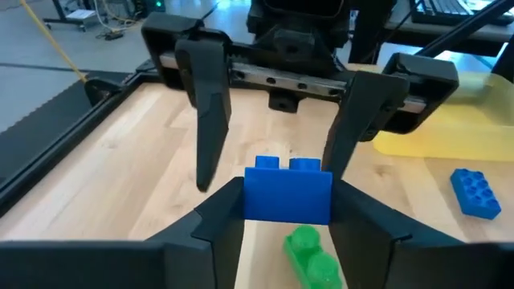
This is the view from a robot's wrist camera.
**Trimming a strip off just one side edge, which side, right or left, would you crop to cut out the green block near (315, 265) but keep the blue block near (479, 203)?**
left

**After rotating the image 360 degrees, does the blue block near (479, 203) appear to the left of the green block near (315, 265)?**
no

**If a printer prints this photo starting from its top edge, which of the blue block near (479, 203) or the green block near (315, 265) gets printed first?**
the blue block

